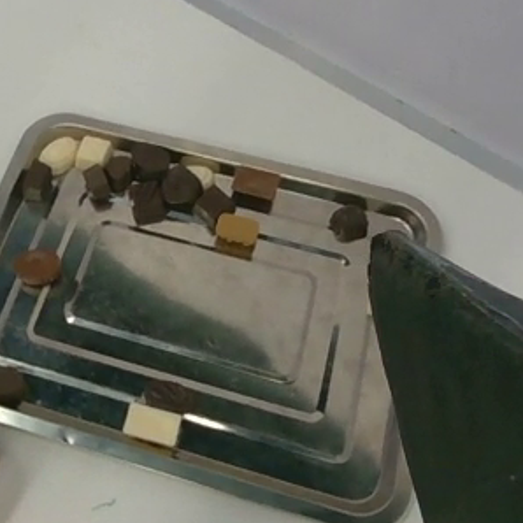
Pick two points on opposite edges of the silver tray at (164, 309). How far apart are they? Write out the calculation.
Real size: about 25.4 cm
Opposite edges: (156, 469), (248, 156)
Size in the image = sqrt((248 - 156)^2 + (469 - 156)^2) = 326 px
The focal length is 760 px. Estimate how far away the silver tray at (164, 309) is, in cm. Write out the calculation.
Depth = focal length * real size / size in the image = 760 * 25.4 / 326 = 59.2 cm
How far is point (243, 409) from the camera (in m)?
0.53
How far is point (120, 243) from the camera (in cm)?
60.1
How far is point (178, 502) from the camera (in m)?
0.50
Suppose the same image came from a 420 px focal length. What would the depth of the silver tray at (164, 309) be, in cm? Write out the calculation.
Depth = focal length * real size / size in the image = 420 * 25.4 / 326 = 32.7 cm
